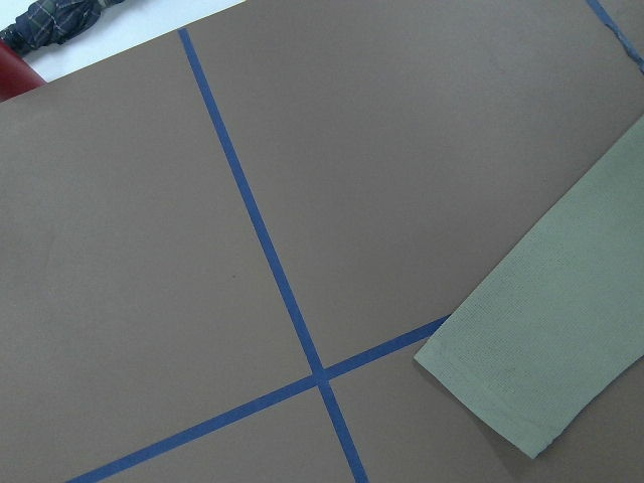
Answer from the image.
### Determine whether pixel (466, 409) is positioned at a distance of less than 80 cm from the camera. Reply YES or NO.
YES

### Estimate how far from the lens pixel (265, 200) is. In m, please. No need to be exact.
Roughly 0.45 m from the viewpoint.

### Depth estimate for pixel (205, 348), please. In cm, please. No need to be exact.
Close to 41 cm.

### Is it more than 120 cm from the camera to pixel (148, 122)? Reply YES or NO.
NO

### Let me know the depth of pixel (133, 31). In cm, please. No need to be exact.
About 66 cm.

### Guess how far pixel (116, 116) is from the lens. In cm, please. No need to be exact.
Around 49 cm.

